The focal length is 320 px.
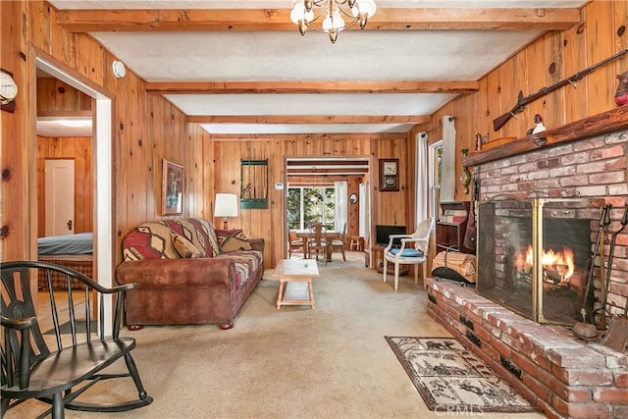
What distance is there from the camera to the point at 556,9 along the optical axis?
7.22 feet

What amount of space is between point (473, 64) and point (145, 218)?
3747 mm

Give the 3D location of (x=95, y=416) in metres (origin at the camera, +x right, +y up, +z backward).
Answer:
(-1.15, -1.09, -1.69)

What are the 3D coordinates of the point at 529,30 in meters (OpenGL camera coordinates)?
(1.68, 1.39, -2.50)

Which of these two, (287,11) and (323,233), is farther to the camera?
(323,233)

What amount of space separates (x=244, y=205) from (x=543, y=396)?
17.2ft

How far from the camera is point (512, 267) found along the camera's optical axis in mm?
2449

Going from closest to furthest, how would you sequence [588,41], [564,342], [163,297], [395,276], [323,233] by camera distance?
[564,342], [588,41], [163,297], [395,276], [323,233]

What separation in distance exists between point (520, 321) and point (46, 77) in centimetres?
450

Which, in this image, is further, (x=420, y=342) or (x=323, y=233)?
(x=323, y=233)

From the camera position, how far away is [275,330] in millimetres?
2885

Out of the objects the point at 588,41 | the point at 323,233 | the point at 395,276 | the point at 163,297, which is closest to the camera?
the point at 588,41

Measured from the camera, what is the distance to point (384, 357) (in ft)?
7.63

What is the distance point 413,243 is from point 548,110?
3.39 m

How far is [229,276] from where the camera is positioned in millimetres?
2891

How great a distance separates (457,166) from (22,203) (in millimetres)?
4088

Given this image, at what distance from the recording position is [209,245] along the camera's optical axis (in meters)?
4.24

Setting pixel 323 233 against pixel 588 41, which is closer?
pixel 588 41

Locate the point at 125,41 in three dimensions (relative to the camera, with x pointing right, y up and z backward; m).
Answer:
(-1.56, 1.39, -2.65)

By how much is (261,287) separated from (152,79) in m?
2.91

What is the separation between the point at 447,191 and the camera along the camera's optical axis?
3.99 meters

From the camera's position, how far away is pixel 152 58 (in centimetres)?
294

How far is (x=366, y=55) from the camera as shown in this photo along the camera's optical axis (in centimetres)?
288
